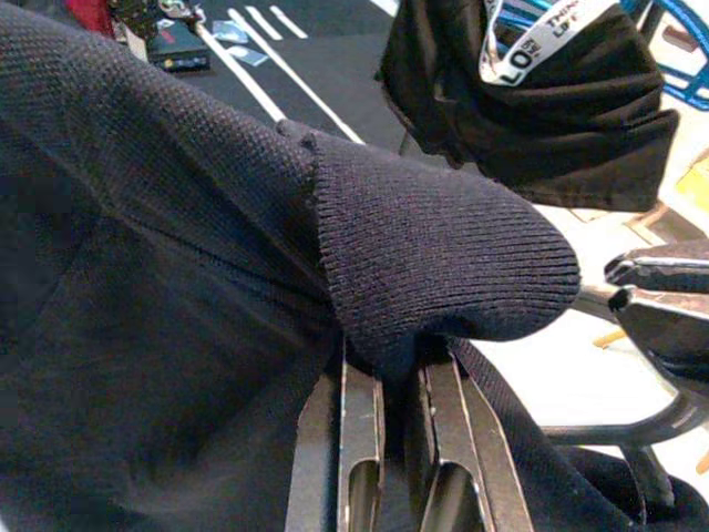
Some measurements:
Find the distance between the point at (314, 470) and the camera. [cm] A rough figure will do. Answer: Approx. 6 cm
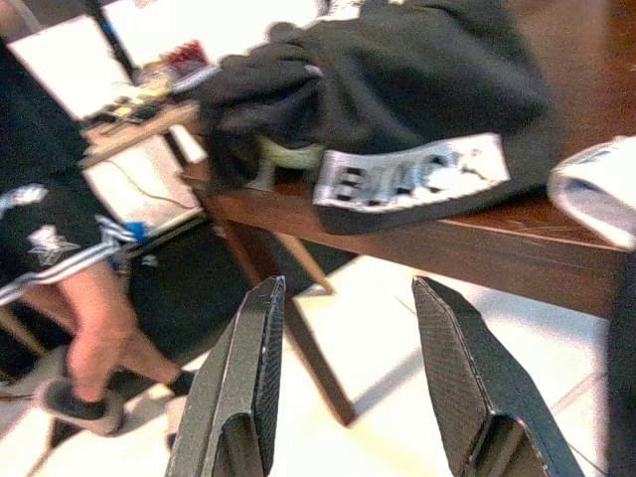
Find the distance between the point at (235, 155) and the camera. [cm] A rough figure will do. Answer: Approx. 39 cm
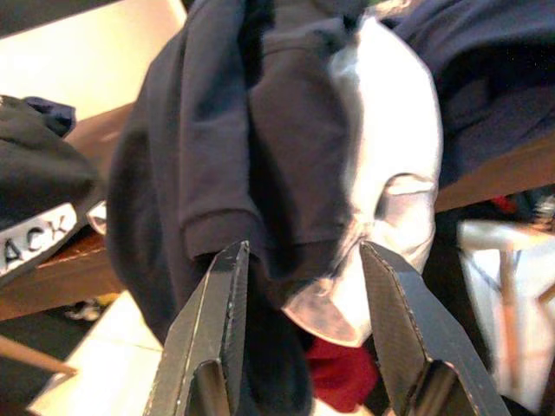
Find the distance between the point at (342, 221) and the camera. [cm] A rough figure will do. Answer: Approx. 18 cm
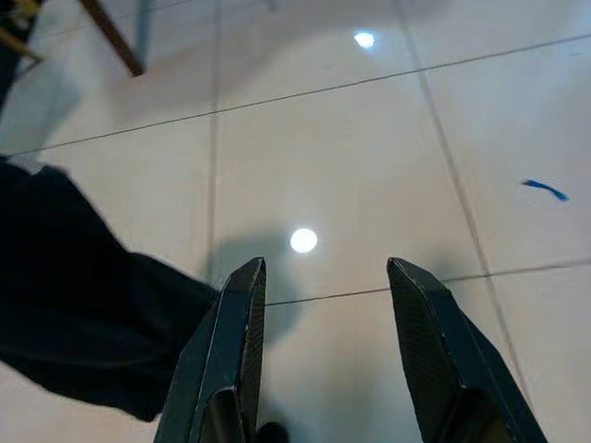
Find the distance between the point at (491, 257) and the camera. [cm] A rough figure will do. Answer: Approx. 76 cm
